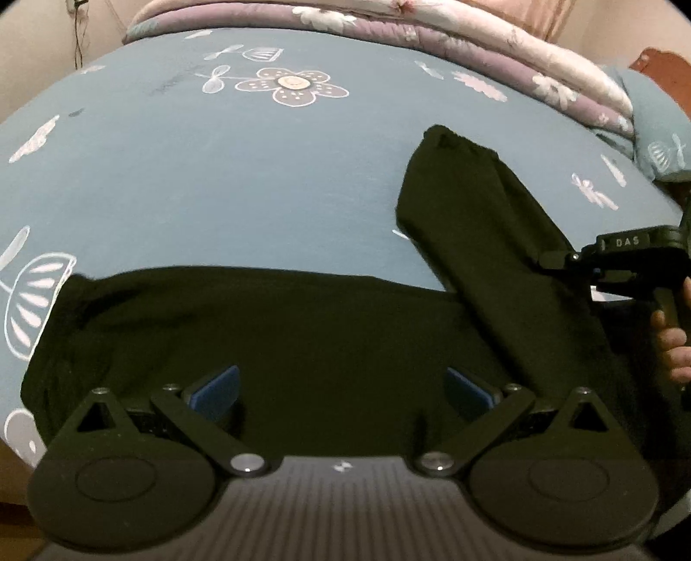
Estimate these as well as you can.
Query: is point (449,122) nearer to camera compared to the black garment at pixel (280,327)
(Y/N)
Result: N
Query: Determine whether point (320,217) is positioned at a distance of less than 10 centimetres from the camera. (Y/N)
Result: N
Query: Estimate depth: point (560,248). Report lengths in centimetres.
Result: 27.1 centimetres
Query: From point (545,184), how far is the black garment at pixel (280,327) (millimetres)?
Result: 434 millimetres
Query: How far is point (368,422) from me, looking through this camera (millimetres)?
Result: 174 millimetres
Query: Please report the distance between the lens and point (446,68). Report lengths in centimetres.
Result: 68.6 centimetres
